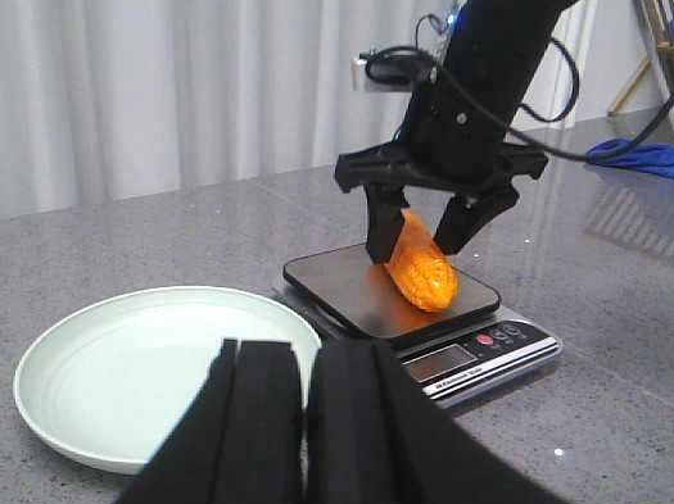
Q1. Tell me the distance from the viewpoint to pixel [384, 234]. Give it in cm.
A1. about 45.5 cm

Q2. hey which is further back, pixel [542, 104] or pixel [64, 493]
A2. pixel [542, 104]

Q3. Kindly provide the distance between pixel [64, 493] and pixel [408, 58]. Give it in cm.
A3. about 33.3 cm

Q4. How far is pixel [542, 104] located from pixel [235, 413] in cm?
A4. about 123.4 cm

Q5. i need the depth for pixel [58, 421]
Give it in cm.
A5. about 38.3 cm

Q6. Please identify which of pixel [408, 58] and pixel [235, 413] is nearest the camera.
A6. pixel [235, 413]

